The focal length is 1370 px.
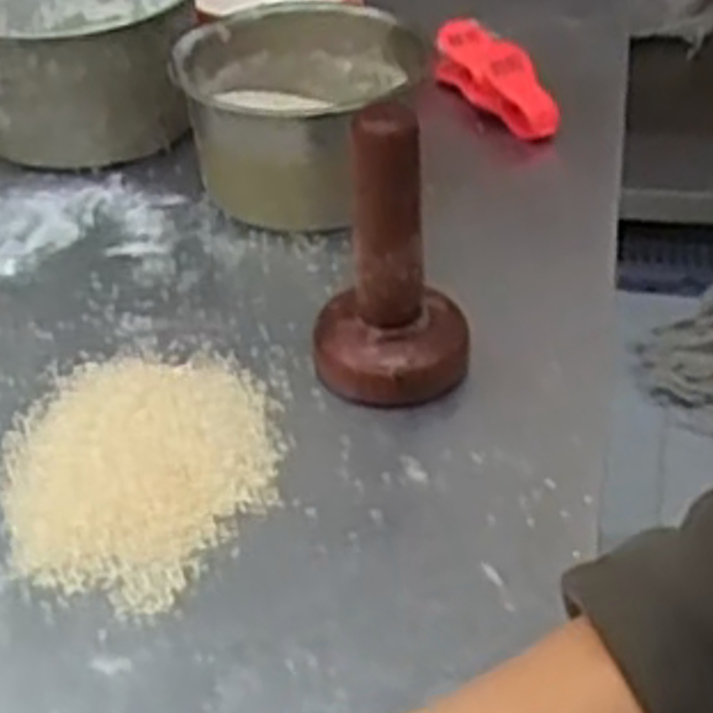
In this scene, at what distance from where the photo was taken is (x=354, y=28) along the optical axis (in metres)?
0.764

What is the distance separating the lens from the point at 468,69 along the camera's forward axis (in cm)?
80.4

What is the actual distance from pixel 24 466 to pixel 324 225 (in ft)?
0.757

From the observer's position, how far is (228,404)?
59.4 cm

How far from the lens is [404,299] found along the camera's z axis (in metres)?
0.591

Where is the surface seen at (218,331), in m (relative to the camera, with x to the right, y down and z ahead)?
(-0.064, -0.012, 0.636)

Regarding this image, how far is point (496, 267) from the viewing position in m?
0.798

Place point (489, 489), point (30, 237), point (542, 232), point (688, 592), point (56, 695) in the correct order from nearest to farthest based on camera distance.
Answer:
point (688, 592) → point (56, 695) → point (489, 489) → point (30, 237) → point (542, 232)

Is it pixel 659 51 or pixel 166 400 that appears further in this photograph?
pixel 659 51

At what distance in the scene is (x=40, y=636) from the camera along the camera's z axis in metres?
0.496

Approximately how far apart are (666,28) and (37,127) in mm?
1686

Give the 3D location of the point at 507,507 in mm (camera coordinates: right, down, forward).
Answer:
(59, 58, 536)

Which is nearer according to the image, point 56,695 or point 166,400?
point 56,695

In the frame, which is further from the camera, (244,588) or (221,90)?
(221,90)

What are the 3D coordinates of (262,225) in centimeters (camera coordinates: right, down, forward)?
(-4.9, -6.8, 71.2)

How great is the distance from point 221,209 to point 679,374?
118.2 cm

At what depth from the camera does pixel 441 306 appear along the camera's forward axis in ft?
2.038

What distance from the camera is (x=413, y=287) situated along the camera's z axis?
0.591m

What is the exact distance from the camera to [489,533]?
528 mm

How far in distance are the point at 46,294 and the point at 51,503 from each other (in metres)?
0.152

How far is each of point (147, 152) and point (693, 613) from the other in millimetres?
513

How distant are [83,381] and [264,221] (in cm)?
15.9

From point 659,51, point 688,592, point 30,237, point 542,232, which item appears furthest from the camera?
point 659,51
